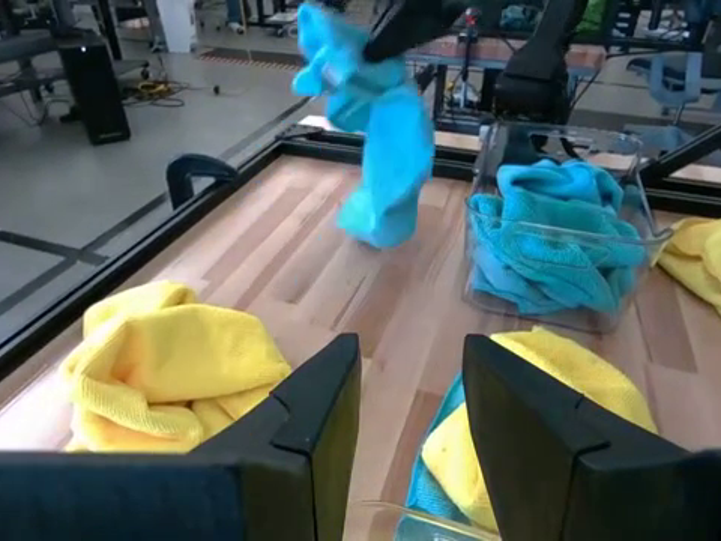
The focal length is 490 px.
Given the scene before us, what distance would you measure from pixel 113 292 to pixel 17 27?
12.441 feet

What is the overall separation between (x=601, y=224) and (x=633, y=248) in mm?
44

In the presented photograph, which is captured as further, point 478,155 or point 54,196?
point 54,196

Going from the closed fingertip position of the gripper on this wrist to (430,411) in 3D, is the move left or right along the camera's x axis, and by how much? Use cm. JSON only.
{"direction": "right", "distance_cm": 4.1}

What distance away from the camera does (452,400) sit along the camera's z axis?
373mm

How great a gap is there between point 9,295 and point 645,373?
2.18m

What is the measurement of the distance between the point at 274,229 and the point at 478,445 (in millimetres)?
524

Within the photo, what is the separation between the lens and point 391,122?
1.470 feet

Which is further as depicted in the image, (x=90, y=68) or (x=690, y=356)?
(x=90, y=68)

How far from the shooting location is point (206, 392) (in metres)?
0.35

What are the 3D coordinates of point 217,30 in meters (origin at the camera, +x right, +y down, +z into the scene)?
(-1.649, -2.758, 5.630)

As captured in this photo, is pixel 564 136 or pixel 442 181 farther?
pixel 442 181

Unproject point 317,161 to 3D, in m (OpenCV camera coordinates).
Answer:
(-0.066, -0.168, 0.757)

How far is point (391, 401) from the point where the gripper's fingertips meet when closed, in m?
0.28

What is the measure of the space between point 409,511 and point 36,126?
4016mm

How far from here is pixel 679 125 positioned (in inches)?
126.00

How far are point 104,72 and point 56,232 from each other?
4.196ft

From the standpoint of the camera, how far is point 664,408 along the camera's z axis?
14.57 inches

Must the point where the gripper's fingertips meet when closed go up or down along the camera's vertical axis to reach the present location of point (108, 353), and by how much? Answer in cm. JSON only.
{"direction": "down", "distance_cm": 3.6}

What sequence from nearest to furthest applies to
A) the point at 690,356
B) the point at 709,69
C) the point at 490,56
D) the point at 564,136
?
the point at 690,356 < the point at 564,136 < the point at 490,56 < the point at 709,69

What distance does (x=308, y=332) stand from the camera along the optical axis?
44.3 cm

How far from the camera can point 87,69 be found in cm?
296.6

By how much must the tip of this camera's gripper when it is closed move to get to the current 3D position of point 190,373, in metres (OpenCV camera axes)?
(-0.137, 0.055, 0.248)

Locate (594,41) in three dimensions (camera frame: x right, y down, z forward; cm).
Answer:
(79.4, -77.9, 162.7)

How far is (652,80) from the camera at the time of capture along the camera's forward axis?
2.65 meters

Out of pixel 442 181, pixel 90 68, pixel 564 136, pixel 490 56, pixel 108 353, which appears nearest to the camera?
pixel 108 353

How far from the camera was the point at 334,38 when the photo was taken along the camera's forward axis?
1.333ft
